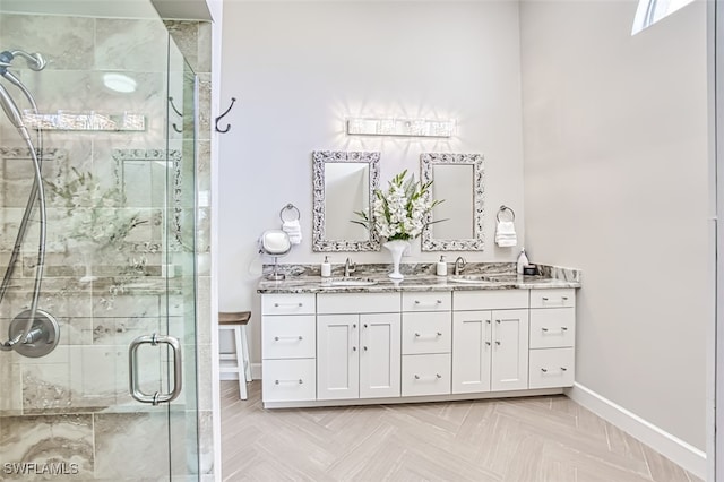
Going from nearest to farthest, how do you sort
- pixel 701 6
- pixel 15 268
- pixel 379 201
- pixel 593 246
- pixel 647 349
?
pixel 15 268 < pixel 701 6 < pixel 647 349 < pixel 593 246 < pixel 379 201

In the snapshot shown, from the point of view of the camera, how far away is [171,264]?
1.65 m

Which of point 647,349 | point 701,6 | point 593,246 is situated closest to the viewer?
point 701,6

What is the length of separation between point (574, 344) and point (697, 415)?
925mm

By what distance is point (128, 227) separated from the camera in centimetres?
163

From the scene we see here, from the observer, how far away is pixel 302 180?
11.1ft

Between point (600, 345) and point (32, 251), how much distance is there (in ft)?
10.7

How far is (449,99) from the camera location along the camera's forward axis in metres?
3.54

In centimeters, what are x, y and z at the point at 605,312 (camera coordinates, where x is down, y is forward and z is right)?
(49, 260, 166)

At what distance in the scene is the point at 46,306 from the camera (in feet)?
5.08

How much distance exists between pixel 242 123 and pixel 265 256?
117 cm

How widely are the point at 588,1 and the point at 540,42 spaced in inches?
22.7

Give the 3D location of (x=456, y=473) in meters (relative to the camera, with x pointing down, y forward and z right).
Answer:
(1.23, 2.02, 0.50)

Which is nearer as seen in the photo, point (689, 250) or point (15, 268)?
point (15, 268)

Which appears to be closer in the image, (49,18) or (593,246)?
(49,18)

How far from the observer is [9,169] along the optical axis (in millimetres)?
1550

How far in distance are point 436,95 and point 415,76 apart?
256 mm

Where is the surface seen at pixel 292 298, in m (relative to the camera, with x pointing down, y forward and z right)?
(0.41, 2.71, -0.49)

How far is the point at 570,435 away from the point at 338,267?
2051 millimetres

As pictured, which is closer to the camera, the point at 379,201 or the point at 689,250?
the point at 689,250

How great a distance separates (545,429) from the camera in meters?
2.47

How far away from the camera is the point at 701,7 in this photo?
193cm

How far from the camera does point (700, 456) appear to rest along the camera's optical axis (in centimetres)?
195
